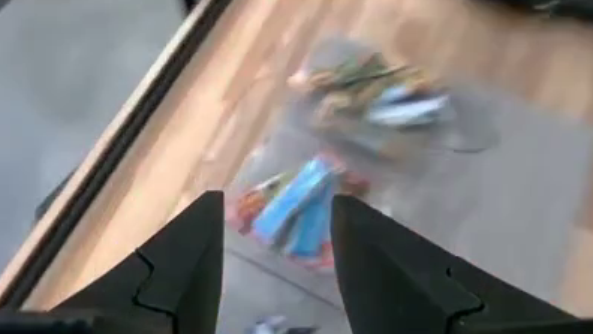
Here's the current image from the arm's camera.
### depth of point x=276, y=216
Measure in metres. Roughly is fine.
0.57 m.

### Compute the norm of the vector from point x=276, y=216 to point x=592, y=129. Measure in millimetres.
402 mm.

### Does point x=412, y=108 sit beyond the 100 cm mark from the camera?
No.

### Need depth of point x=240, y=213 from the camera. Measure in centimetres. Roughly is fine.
57 cm.

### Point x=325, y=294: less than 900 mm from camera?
Yes.

